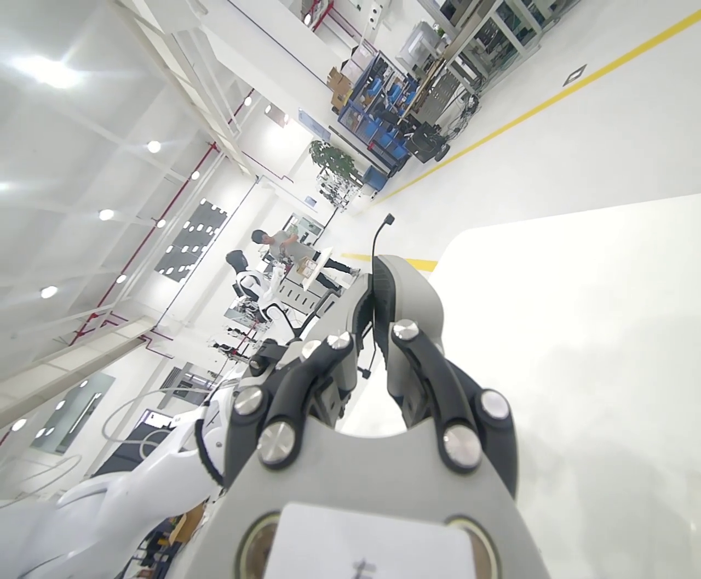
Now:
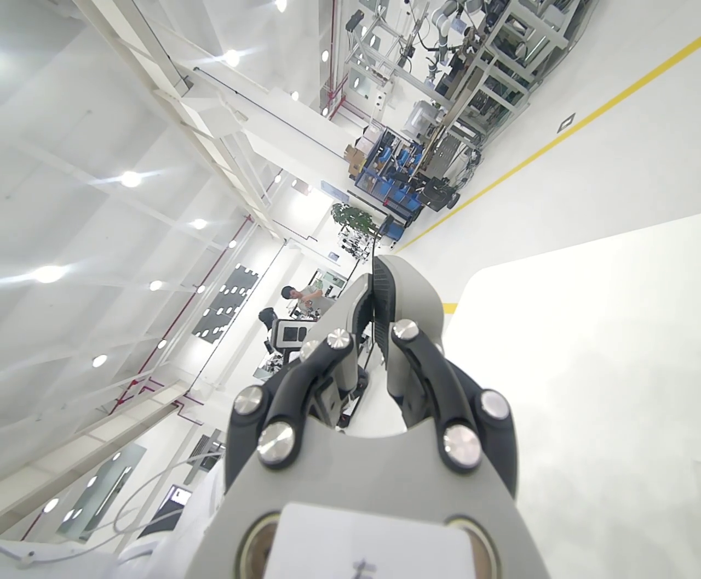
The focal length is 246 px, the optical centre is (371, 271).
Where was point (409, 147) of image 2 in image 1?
[403, 81]
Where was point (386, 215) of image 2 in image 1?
[370, 161]
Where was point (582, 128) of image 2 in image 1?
[592, 82]
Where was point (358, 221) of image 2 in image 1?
[339, 164]
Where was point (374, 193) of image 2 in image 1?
[359, 133]
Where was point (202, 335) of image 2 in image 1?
[167, 273]
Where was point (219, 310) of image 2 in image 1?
[184, 248]
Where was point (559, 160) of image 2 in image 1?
[559, 119]
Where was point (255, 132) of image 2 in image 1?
[218, 33]
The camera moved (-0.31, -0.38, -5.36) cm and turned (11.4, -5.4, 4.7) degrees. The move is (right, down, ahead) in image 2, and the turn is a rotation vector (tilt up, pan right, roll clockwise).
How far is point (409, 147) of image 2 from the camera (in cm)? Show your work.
Same point in image 1: (403, 81)
Lens distortion: small
Without the rotation = (403, 81) rotated by (-11.4, 5.4, -4.7) degrees = (409, 145)
Parallax in y = 145 - 147 = -2 px, too small to triangulate
Depth ≈ 491.4 cm
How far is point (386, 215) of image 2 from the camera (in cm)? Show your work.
Same point in image 1: (370, 161)
Lens distortion: small
Without the rotation = (370, 161) rotated by (-11.4, 5.4, -4.7) degrees = (386, 215)
Parallax in x = 386 - 386 = 0 px, too small to triangulate
Depth ≈ 603.3 cm
